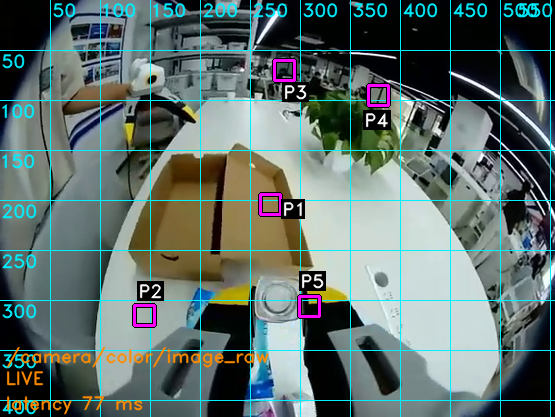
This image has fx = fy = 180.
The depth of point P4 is 468.8cm.
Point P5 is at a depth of 8.1cm.
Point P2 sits 20.5cm from the camera.
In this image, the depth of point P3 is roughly 492.8cm.
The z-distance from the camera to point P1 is 42.2cm.
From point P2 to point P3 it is 666.9cm.
